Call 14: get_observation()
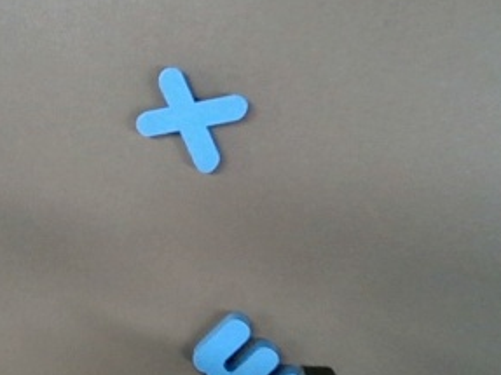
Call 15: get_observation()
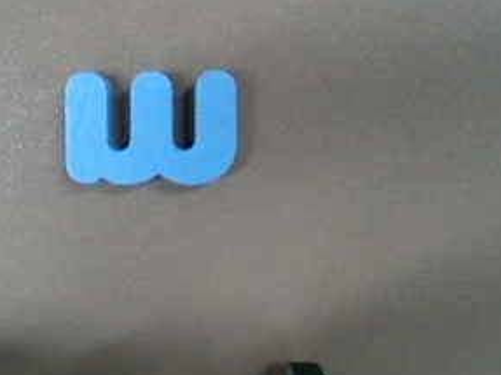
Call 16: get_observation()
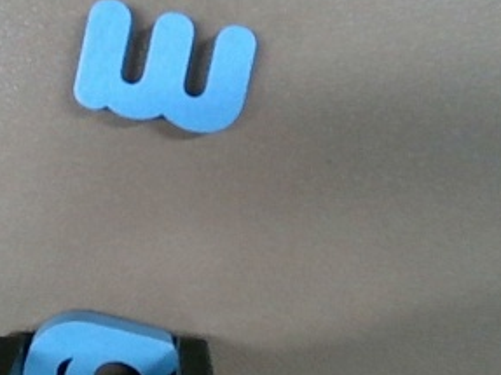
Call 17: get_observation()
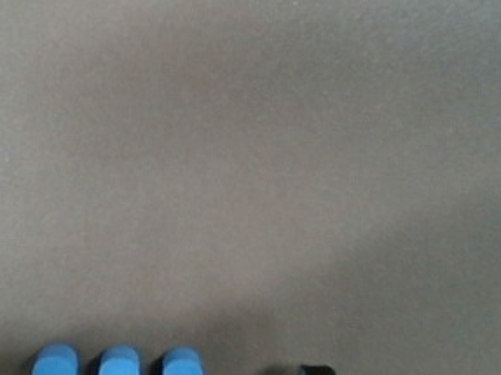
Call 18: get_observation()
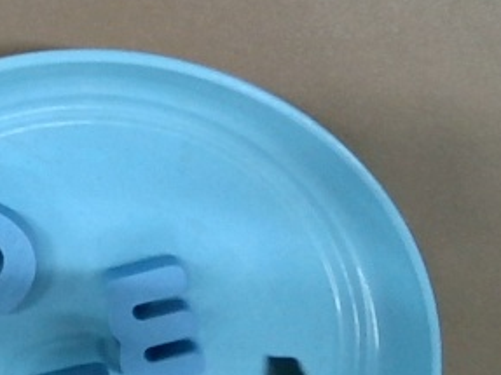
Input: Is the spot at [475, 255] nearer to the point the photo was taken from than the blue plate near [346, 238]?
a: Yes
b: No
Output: b
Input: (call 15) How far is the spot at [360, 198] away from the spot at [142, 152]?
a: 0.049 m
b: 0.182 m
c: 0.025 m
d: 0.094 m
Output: a
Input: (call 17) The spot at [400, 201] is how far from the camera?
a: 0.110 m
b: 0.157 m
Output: b
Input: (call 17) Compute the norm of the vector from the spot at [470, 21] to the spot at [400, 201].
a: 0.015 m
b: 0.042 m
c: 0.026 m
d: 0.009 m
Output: b
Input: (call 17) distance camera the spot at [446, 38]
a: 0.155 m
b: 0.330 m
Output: a
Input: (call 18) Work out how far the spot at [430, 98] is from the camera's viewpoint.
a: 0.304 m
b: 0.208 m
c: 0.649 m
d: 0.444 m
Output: b
